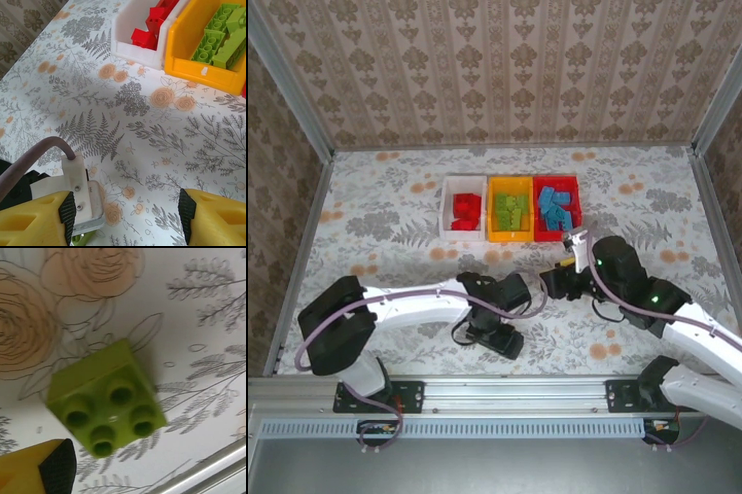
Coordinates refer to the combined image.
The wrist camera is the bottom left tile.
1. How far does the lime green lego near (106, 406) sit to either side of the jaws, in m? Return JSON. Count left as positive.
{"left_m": 0.020}
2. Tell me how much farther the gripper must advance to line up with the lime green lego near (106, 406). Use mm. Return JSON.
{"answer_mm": 5}
